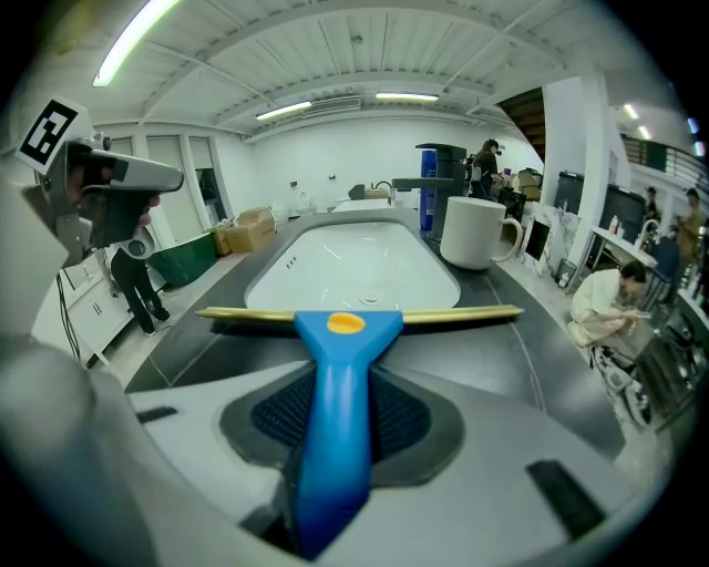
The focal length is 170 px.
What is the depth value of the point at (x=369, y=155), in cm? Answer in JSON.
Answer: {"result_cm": 370.1}
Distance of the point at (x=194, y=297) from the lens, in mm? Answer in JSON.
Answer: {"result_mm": 1750}
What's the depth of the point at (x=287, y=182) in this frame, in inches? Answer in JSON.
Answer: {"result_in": 168.8}
